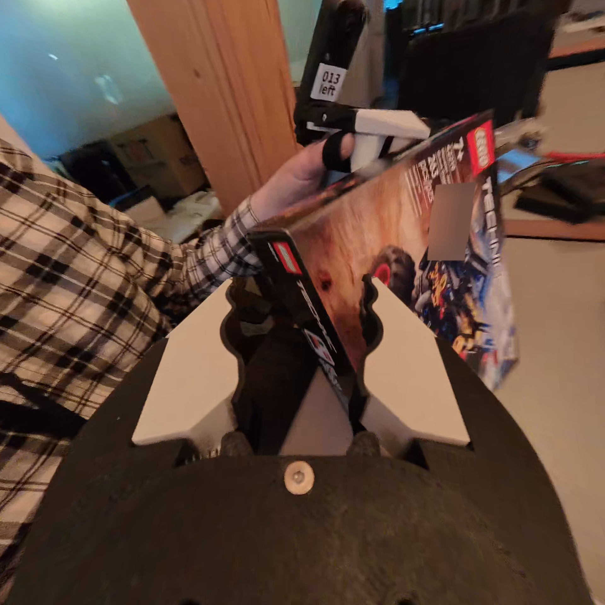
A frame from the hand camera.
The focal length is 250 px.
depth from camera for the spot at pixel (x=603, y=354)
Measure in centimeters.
It's roughly 30 cm from the lens.
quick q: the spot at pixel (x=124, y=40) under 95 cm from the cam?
No.
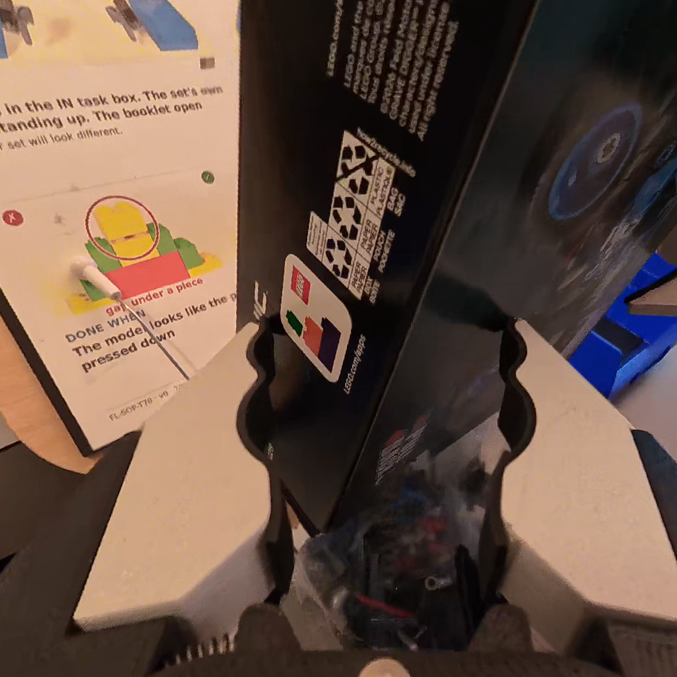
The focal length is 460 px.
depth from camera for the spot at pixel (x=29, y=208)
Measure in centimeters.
It's roughly 22 cm from the lens.
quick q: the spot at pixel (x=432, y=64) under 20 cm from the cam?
Yes.
